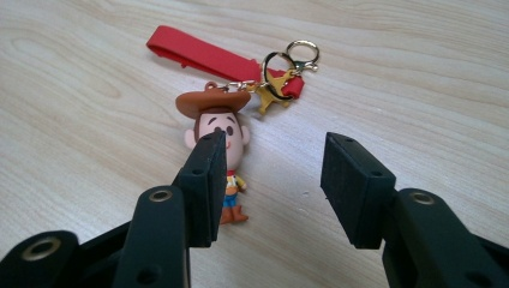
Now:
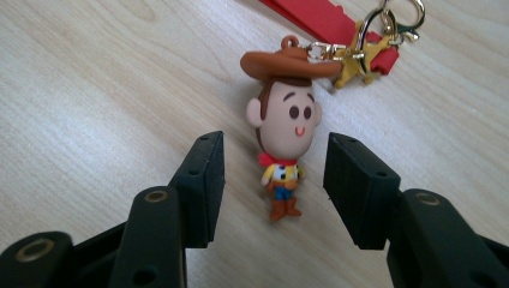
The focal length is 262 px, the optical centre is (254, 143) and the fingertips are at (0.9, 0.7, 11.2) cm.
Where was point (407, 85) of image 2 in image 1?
[319, 102]
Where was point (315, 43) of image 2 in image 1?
[230, 83]
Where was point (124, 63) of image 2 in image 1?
[98, 129]
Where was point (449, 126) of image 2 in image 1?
[362, 125]
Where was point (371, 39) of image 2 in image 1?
[279, 75]
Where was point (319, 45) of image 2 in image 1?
[233, 83]
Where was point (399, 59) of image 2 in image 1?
[306, 85]
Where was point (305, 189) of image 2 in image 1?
[247, 196]
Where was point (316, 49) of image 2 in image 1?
[232, 87]
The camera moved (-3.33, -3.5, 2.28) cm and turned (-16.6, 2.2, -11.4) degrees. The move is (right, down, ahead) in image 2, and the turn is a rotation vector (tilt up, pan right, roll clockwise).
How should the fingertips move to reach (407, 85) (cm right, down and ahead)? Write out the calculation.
Match in image 1: (319, 102)
Lens distortion: small
Without the rotation = (319, 102) rotated by (16.6, -2.2, 11.4) degrees = (329, 34)
Disparity in x = 329 − 407 = -78 px
Pixels from centre = 329 − 254 = 75 px
Depth = (focal length × move right − pixels from centre × move ahead) ÷ disparity = (262 × (-3.33) − 75 × 2.28) ÷ (-78) = (-872.46 − 171) ÷ (-78) = -1043.46 ÷ (-78) = 13.4 cm
Right of the camera = (x − centre x) × depth ÷ focal length = (407 − 254) × 13.4 ÷ 262 = 7.8 cm
Down from the camera = (y − centre y) × depth ÷ focal length = (85 − 143) × 13.4 ÷ 262 = -3.0 cm
Offset = (right, down, depth) − fingertips = (7.8, -3.0, 13.4) − (0.9, 0.7, 11.2) = (6.9, -3.7, 2.2) cm
Between the fingers? no
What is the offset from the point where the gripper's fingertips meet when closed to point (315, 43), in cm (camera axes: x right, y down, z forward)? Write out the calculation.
Match in image 1: (230, 83)
Lens distortion: small
Without the rotation = (230, 83) rotated by (16.6, -2.2, 11.4) degrees = (238, -10)
Disparity in x = 238 − 315 = -77 px
Pixels from centre = 238 − 254 = -16 px
Depth = (focal length × move right − pixels from centre × move ahead) ÷ disparity = (262 × (-3.33) − (-16) × 2.28) ÷ (-77) = (-872.46 − (-36.48)) ÷ (-77) = -835.98 ÷ (-77) = 10.9 cm
Right of the camera = (x − centre x) × depth ÷ focal length = (315 − 254) × 10.9 ÷ 262 = 2.5 cm
Down from the camera = (y − centre y) × depth ÷ focal length = (43 − 143) × 10.9 ÷ 262 = -4.2 cm
Offset = (right, down, depth) − fingertips = (2.5, -4.2, 10.9) − (0.9, 0.7, 11.2) = (1.6, -4.9, -0.3) cm
Between the fingers? no
